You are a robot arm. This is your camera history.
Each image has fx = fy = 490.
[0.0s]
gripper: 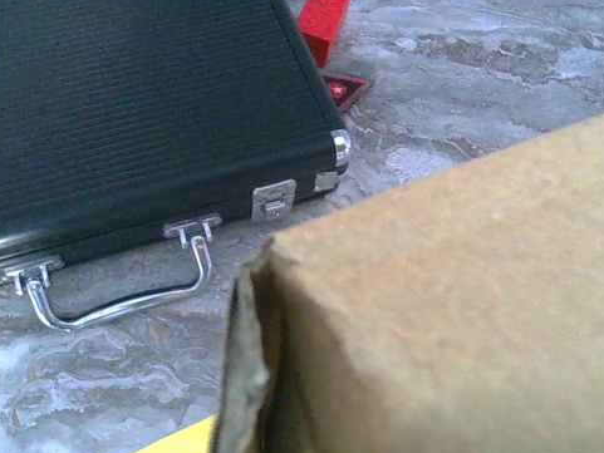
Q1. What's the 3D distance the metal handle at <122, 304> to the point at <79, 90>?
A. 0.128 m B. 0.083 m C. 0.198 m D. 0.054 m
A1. A.

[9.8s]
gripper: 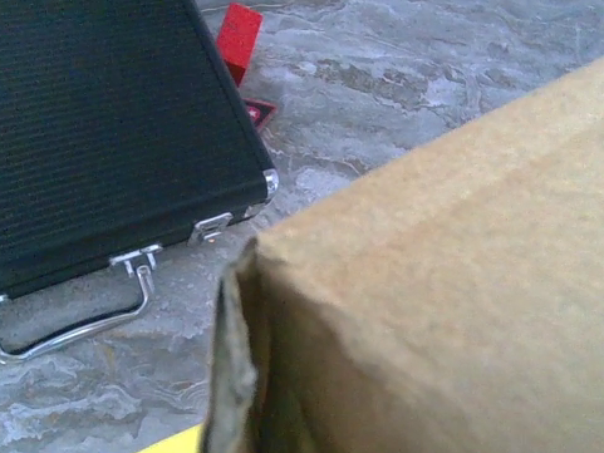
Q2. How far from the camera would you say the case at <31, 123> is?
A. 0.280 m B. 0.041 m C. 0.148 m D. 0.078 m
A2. A.

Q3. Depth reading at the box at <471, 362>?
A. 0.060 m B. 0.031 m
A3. A.

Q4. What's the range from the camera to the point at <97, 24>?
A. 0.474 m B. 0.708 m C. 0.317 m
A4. C.

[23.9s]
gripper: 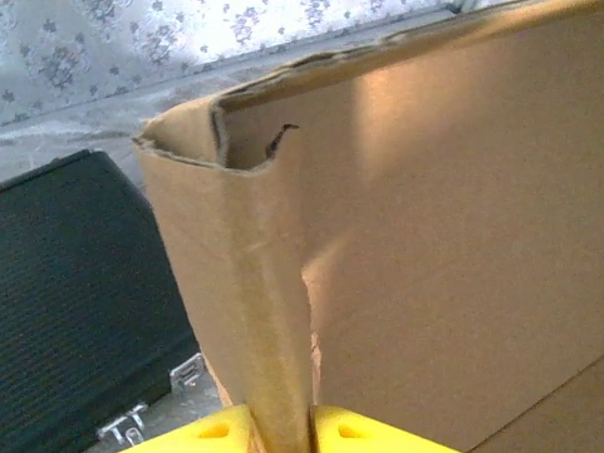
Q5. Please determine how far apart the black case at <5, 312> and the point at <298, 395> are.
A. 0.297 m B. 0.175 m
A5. A.

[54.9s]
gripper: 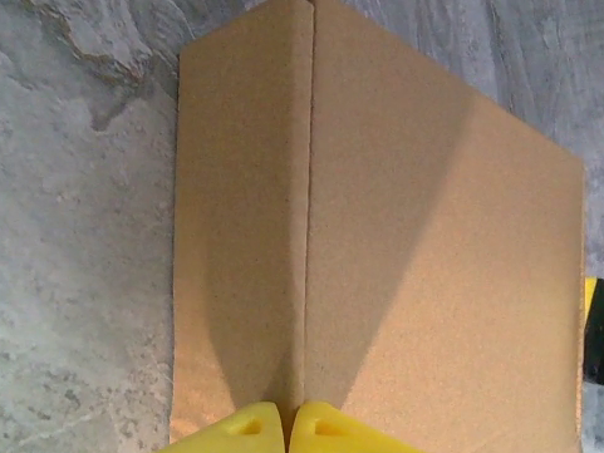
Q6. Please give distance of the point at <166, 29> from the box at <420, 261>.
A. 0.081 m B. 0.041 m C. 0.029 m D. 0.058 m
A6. A.

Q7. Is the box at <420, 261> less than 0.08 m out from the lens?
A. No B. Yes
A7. A.

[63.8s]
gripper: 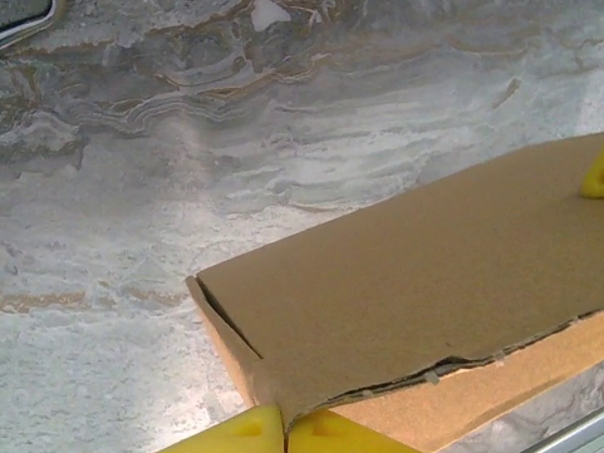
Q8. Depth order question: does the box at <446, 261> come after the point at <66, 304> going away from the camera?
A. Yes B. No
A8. B.

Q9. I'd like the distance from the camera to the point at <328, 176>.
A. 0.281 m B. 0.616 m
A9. A.

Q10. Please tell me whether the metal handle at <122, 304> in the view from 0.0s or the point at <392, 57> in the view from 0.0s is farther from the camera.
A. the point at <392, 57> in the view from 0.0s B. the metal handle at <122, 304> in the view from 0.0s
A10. A.

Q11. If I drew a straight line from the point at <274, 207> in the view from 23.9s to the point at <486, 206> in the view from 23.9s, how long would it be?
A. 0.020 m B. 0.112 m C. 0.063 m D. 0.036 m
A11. B.

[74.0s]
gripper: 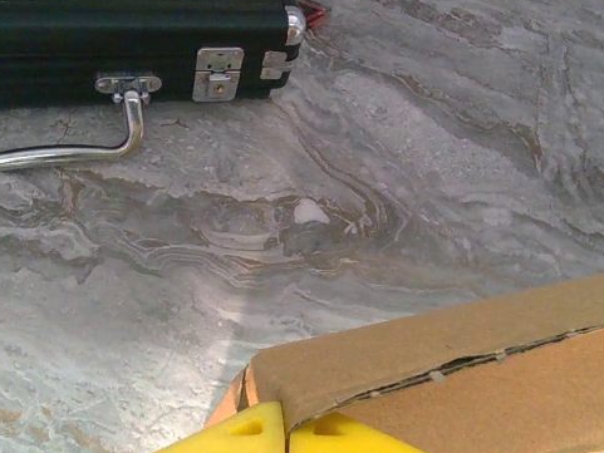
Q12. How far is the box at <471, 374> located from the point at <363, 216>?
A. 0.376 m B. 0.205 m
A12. B.

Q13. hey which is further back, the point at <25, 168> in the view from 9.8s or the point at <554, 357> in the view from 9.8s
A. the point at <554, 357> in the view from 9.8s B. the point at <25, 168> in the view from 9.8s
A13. B.

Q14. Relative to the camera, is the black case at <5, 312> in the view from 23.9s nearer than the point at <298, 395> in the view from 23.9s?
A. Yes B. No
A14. B.

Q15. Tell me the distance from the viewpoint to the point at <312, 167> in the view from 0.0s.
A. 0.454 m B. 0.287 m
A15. B.

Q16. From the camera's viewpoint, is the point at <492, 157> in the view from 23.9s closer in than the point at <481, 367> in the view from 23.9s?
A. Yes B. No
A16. A.

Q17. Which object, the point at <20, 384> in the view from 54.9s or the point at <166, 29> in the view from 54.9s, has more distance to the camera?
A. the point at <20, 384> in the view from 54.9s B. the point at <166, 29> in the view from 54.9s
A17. B.

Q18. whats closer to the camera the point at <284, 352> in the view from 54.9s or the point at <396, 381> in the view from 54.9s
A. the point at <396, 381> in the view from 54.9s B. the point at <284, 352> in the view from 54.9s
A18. B.

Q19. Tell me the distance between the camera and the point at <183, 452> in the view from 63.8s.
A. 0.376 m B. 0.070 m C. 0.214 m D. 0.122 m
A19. B.

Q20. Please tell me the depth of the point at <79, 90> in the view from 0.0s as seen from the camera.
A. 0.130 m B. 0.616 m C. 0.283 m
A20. C.

